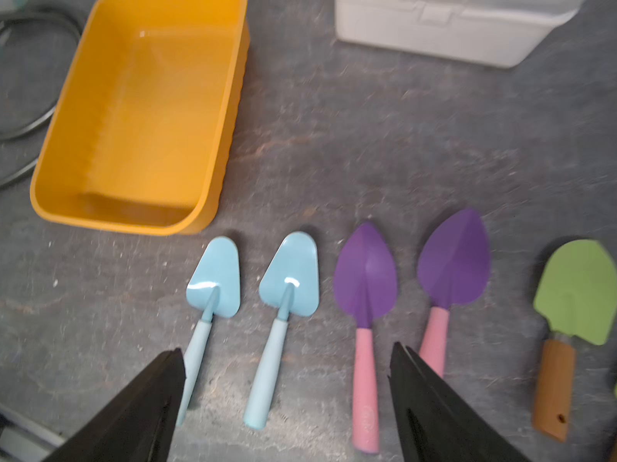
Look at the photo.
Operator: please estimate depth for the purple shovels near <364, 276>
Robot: 318 millimeters.
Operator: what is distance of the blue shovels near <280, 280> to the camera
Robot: 320 millimeters.
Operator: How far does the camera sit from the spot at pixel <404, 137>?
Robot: 363 millimeters.
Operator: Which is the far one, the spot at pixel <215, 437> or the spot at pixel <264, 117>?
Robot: The spot at pixel <264, 117>.
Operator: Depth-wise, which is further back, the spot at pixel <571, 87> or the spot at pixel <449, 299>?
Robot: The spot at pixel <571, 87>.
